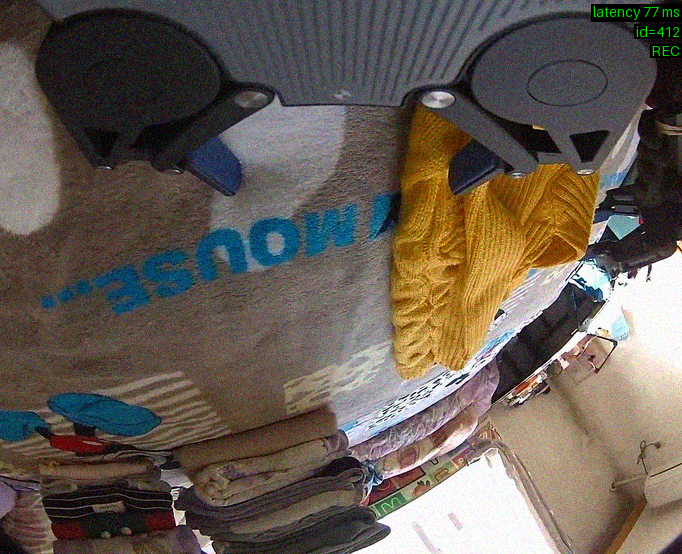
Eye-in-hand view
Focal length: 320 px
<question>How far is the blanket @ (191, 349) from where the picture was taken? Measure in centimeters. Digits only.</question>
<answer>19.5</answer>
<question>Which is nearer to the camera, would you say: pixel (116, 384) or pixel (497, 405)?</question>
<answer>pixel (116, 384)</answer>
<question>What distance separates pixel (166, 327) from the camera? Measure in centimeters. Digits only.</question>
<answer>16.7</answer>
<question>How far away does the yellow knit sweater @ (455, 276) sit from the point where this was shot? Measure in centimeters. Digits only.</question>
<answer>24.5</answer>
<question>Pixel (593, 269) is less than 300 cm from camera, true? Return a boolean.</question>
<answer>true</answer>
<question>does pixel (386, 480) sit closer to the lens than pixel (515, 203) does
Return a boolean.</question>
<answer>false</answer>
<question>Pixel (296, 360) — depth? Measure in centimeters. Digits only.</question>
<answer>28.7</answer>
